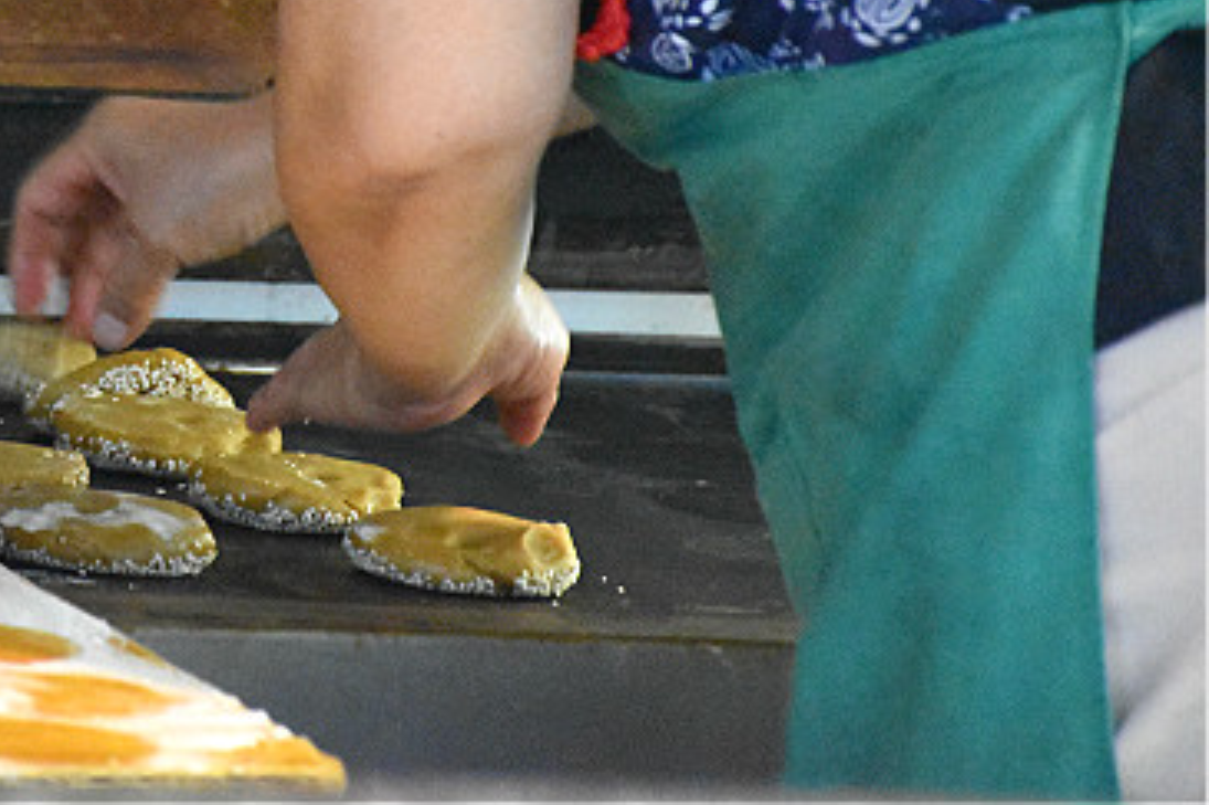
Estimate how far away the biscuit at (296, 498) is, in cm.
462.7
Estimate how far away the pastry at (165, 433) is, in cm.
462.8
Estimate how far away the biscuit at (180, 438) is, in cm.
462.8
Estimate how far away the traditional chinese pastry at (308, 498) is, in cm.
462.7
